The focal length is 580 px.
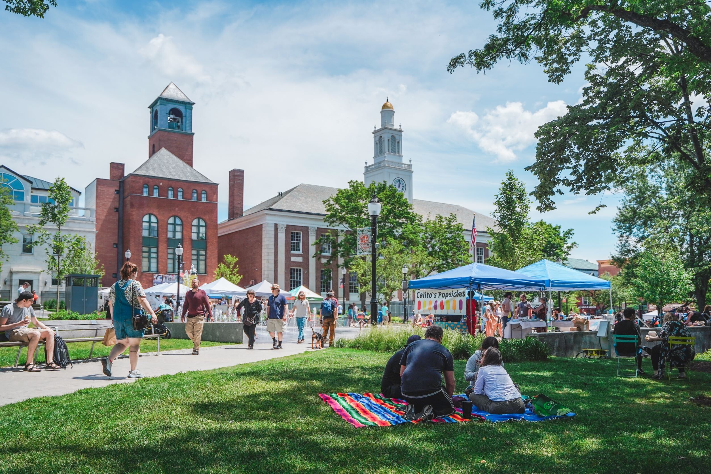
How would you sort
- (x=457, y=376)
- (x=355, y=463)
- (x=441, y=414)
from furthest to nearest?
(x=457, y=376) → (x=441, y=414) → (x=355, y=463)

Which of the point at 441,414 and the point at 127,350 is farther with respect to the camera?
the point at 127,350

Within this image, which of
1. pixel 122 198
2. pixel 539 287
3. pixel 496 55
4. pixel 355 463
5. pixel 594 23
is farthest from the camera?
pixel 122 198

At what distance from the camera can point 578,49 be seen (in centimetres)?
1592

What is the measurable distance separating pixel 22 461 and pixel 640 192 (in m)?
52.7

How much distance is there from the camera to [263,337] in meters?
23.4

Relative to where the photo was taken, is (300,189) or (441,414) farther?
(300,189)

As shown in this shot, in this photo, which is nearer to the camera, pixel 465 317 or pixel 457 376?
pixel 457 376

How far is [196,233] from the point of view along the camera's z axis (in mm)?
62094

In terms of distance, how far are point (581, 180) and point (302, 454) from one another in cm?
1331

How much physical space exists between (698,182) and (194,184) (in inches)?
2129

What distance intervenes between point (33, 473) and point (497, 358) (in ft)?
16.5

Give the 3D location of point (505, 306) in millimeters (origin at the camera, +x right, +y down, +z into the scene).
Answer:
(6403, 2939, 24891)

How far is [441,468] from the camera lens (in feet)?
15.8

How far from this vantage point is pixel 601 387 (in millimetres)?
9945

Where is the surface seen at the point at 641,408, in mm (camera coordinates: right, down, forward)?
(3906, 2344, 7996)

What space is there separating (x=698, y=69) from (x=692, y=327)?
31.8ft

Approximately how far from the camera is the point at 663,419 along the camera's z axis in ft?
23.7

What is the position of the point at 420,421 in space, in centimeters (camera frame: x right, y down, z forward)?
(73, 207, 657)

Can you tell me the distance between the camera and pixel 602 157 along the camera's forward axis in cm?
1562

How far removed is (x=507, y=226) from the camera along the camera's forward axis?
126 feet

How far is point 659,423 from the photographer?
6.86 meters

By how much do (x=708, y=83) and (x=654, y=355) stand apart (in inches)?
294
